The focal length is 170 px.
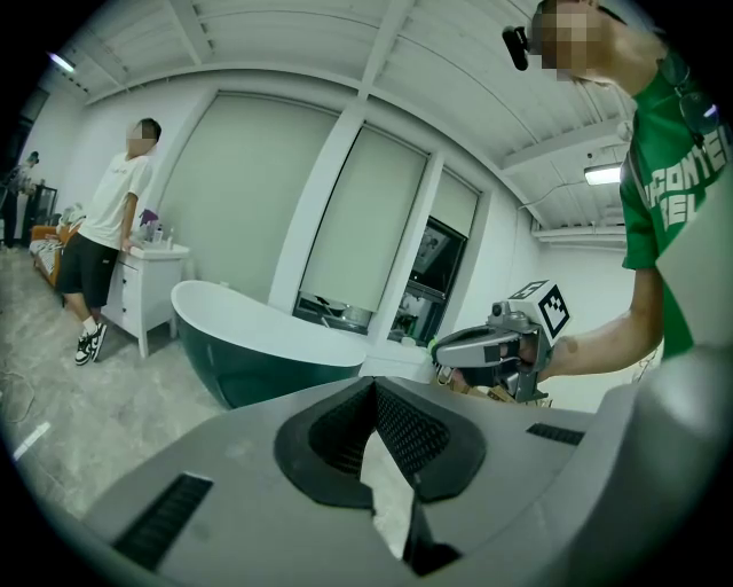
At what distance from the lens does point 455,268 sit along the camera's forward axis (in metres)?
1.969

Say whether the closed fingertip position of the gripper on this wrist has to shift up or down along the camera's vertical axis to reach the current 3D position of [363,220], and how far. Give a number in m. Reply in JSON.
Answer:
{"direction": "up", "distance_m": 0.710}

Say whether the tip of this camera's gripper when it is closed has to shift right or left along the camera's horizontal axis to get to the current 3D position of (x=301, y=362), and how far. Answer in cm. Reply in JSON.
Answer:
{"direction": "left", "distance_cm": 34.6}

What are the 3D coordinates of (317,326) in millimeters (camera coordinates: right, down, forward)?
(-426, 280, 1341)

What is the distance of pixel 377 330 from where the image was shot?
1637 mm

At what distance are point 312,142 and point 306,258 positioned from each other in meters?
1.134

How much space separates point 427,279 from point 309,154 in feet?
5.790

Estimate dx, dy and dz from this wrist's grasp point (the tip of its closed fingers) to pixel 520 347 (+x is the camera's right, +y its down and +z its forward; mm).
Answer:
(175, 16, 57)

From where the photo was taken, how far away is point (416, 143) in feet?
4.823

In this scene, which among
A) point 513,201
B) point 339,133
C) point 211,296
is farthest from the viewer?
point 513,201

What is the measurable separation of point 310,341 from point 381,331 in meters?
0.660

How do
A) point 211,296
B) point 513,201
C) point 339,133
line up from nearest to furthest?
point 211,296, point 339,133, point 513,201

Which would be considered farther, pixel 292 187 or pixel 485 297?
pixel 485 297

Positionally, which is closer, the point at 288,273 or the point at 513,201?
the point at 288,273

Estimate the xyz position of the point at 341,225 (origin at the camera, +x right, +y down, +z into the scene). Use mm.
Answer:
(-262, -598, 1495)

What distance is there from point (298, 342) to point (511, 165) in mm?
2640

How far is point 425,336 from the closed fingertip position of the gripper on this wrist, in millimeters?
2166

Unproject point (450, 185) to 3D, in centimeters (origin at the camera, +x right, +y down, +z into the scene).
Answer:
(92.2, -123.1, 171.7)

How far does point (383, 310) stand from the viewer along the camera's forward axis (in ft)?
5.390

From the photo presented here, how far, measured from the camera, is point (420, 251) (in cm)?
184.0

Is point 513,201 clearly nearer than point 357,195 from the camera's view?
No

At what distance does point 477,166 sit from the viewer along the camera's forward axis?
1535 millimetres

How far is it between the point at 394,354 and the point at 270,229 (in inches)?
64.46

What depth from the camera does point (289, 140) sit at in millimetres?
1220

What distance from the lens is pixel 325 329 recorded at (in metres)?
1.344

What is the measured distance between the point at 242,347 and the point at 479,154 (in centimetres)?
250.6

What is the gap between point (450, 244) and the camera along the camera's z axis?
1919 millimetres
